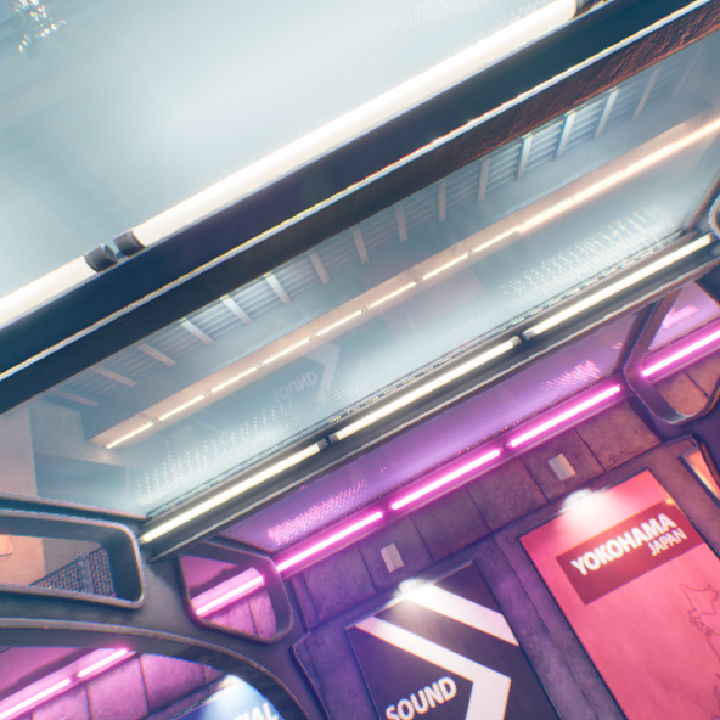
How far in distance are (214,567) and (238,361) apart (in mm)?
8707

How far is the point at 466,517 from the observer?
7366 mm

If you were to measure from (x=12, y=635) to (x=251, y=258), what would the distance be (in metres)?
3.25

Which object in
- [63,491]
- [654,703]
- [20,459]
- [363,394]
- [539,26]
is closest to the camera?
[539,26]

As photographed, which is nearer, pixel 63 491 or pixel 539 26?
pixel 539 26

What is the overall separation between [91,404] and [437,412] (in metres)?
16.2

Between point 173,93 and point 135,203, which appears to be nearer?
point 173,93

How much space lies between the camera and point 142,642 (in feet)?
12.0

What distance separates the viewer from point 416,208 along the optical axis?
14877mm

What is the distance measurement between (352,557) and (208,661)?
3.46 m

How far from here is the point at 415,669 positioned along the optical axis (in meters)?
6.56

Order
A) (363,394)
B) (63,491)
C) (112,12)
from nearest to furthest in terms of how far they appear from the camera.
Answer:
(112,12), (63,491), (363,394)

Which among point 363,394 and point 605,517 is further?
point 363,394

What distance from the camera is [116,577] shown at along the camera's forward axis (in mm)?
3917

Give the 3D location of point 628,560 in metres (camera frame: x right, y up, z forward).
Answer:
(4.56, -3.40, 6.54)

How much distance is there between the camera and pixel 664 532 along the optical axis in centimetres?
658

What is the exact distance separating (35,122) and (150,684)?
11281 mm

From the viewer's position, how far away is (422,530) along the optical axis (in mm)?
7430

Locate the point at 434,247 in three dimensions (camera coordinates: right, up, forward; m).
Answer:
(2.96, 4.42, 15.40)

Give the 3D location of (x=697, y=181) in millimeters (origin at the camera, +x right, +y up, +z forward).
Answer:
(16043, 8446, 18564)

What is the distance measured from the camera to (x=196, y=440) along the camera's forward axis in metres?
36.5

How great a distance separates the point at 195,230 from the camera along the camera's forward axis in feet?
6.22

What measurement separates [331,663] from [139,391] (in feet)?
41.9
